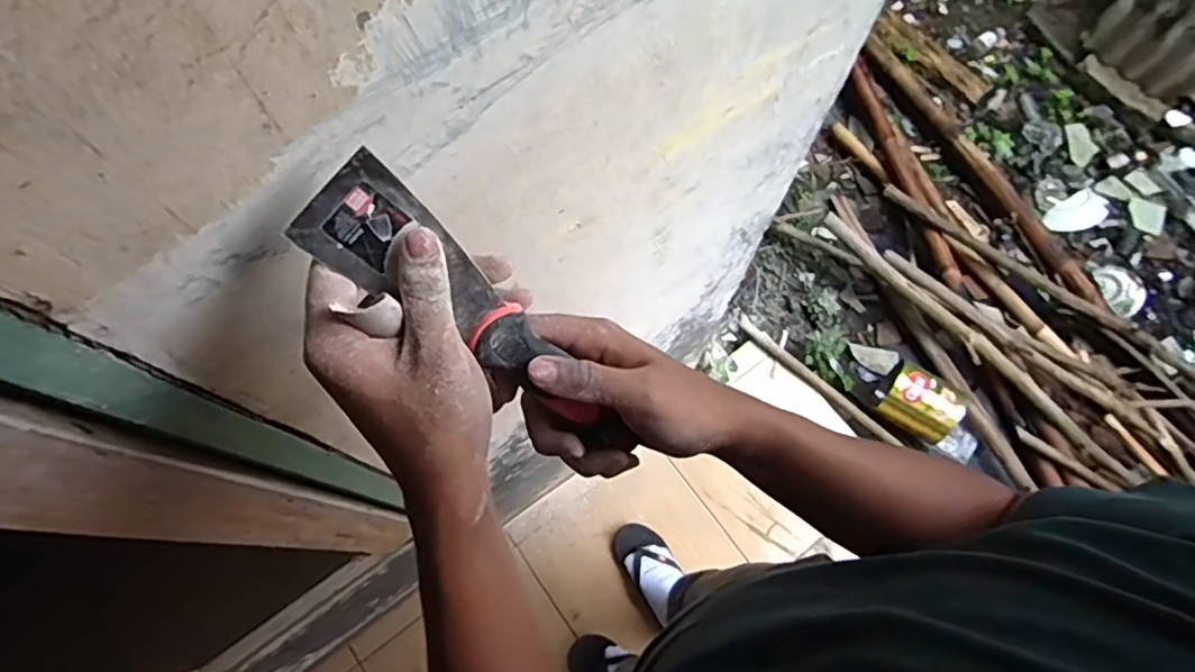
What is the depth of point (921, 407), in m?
1.497
